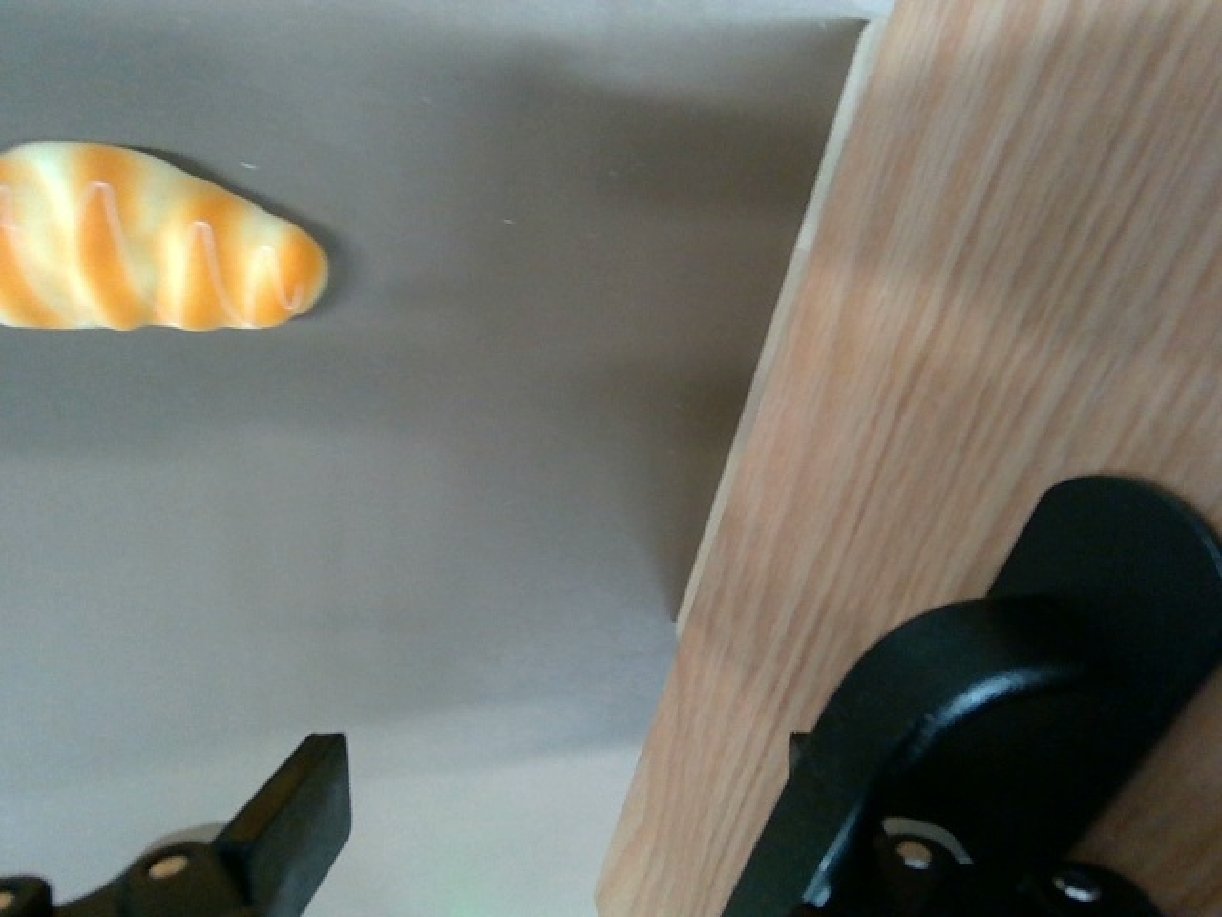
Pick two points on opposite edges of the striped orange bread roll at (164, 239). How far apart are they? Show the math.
True span ≈ 5.5 cm
Edges: (163, 325), (165, 161)
Span in the image = sqrt((165 - 163)^2 + (325 - 161)^2) = 164 px
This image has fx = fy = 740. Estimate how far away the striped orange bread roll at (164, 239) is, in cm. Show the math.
Depth = focal length * true span / span in the image = 740 * 5.5 / 164 = 24.8 cm
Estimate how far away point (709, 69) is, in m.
0.30
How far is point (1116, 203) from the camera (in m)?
0.11
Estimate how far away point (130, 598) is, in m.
0.34
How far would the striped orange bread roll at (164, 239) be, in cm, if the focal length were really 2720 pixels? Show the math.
Depth = focal length * true span / span in the image = 2720 * 5.5 / 164 = 91.2 cm
